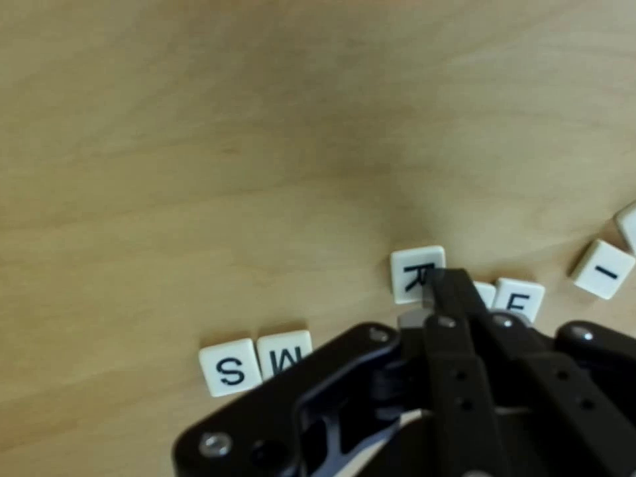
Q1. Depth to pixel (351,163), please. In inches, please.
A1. It's about 6 in away.

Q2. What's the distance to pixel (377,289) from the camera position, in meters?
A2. I'd estimate 0.17 m.

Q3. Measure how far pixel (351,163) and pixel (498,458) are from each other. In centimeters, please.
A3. Close to 10 cm.

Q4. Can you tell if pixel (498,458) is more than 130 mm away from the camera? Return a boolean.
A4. false

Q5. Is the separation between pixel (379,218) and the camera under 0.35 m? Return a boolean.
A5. true

